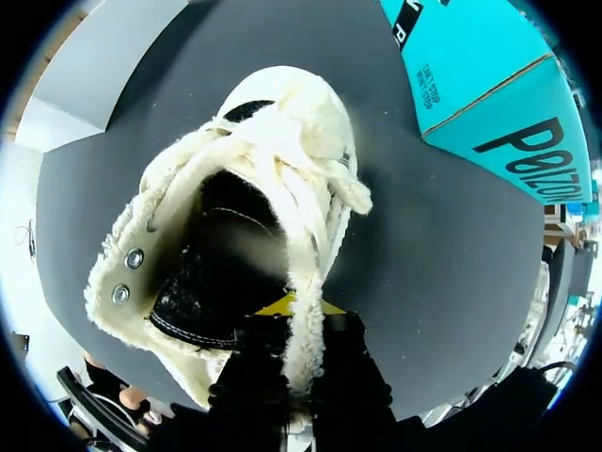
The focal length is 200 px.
Give the depth of the spot at (364, 65) relative to the camera. (in centimetres) Leave out the unit.
14.6
Give the depth of the spot at (362, 240) relative to the camera. (in centimetres) Leave out the unit.
14.7
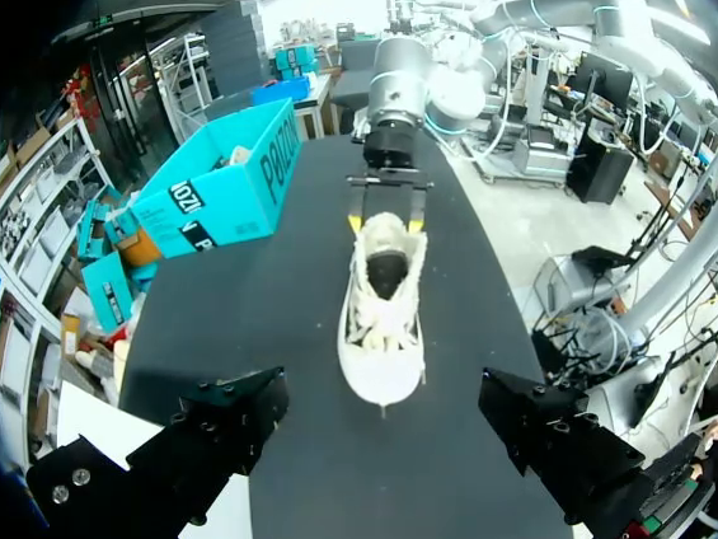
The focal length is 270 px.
Give the depth of the spot at (547, 298) relative to the camera. (in centimetres) Leave out the unit.
92.8
Give the depth of the spot at (342, 178) relative to the camera. (in centimetres) Leave out the unit.
57.5
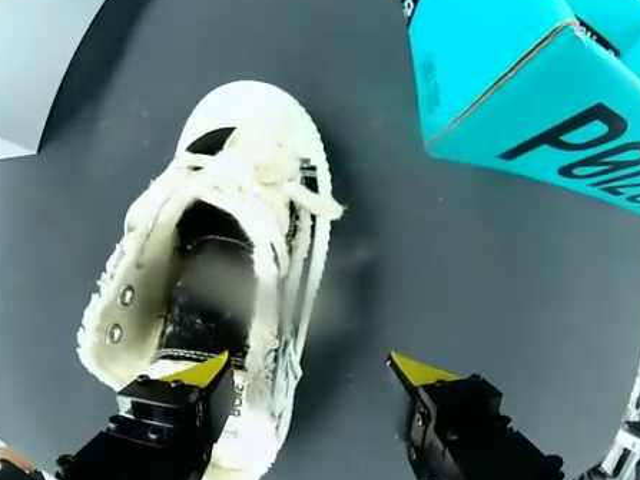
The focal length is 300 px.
Give the depth of the spot at (521, 426) relative to the camera. (in centimetres) Leave out the unit.
20.2
Give the depth of the spot at (128, 245) relative to the camera. (in centimetres) Leave out the unit.
10.8
